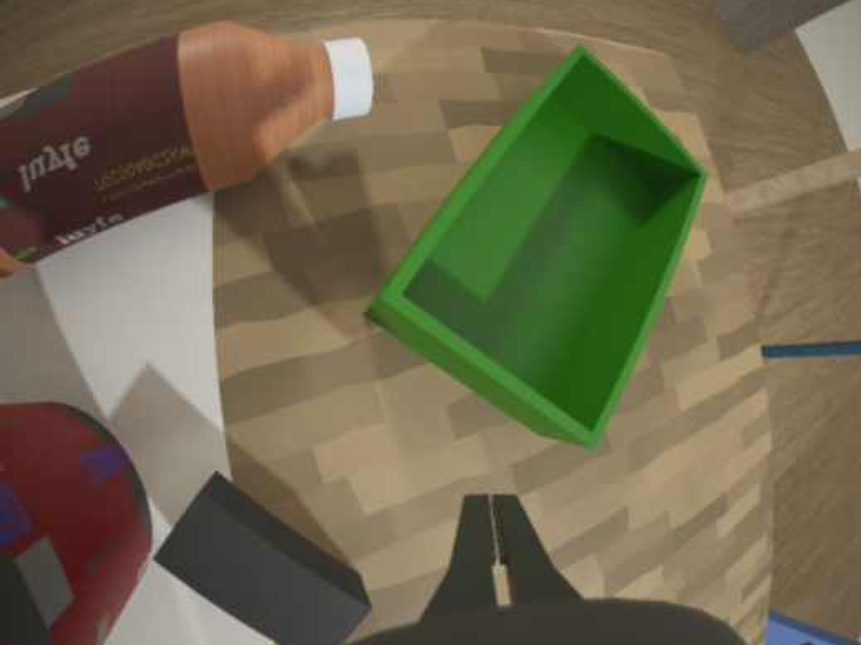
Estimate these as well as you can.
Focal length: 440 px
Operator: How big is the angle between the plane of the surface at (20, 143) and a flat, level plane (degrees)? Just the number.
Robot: 12
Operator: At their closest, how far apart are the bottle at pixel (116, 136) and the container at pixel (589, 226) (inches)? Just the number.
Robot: 1.7
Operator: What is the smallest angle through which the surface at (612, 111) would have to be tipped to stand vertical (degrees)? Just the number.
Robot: 0
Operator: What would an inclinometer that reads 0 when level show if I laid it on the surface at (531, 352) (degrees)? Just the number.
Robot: 0
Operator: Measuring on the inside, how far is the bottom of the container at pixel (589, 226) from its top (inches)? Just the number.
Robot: 1.4
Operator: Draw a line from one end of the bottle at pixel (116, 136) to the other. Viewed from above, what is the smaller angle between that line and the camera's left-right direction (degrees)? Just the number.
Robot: 19
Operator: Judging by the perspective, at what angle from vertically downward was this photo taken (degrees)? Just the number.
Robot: 18
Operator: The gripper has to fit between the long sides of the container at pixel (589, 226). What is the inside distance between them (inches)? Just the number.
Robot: 3.2
